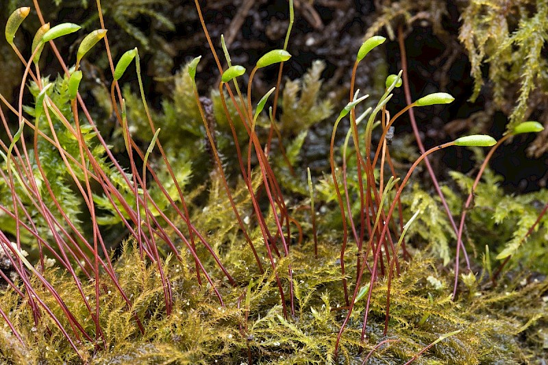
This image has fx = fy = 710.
What's the end-to-end length of the slender stalk located at (x=418, y=137) (centimeters)? -> Roughly 2.1 centimeters
i need the depth for the slender stalk located at (x=418, y=137)
In centimeters, please. -> Roughly 5.8 centimeters
